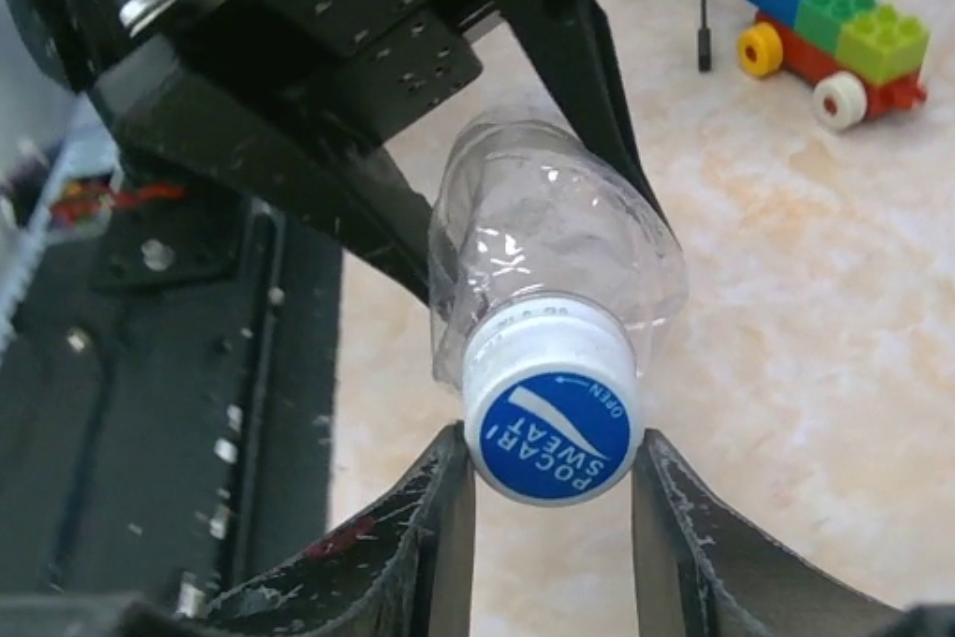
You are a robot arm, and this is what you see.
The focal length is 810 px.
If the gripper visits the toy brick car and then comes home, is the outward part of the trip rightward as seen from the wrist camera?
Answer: yes
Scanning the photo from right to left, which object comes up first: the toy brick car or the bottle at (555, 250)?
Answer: the toy brick car
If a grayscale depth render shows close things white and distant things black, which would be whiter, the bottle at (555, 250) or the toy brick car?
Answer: the bottle
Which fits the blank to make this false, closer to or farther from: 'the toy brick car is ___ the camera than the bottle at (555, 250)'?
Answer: closer to
